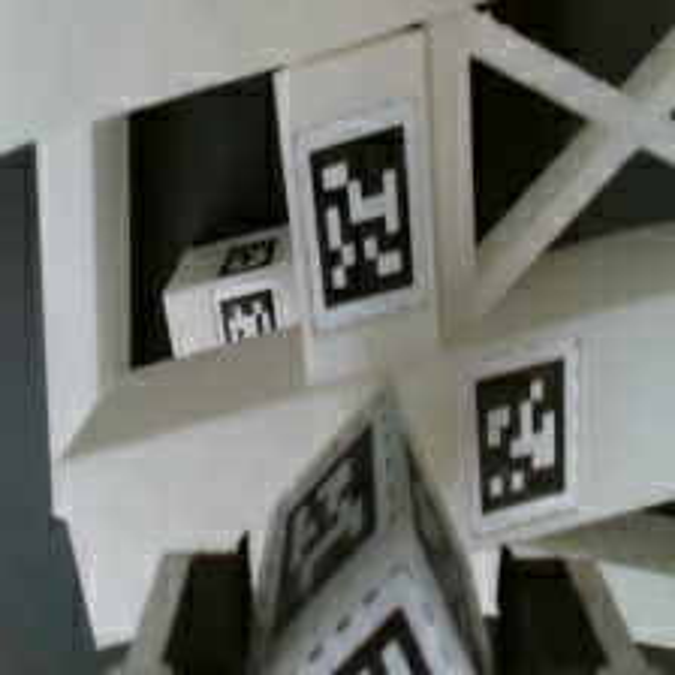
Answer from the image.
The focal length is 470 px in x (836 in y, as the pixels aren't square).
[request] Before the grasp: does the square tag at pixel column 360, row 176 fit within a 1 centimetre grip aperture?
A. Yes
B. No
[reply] B.
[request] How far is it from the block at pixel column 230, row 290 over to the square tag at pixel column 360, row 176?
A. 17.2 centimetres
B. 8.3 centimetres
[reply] B.
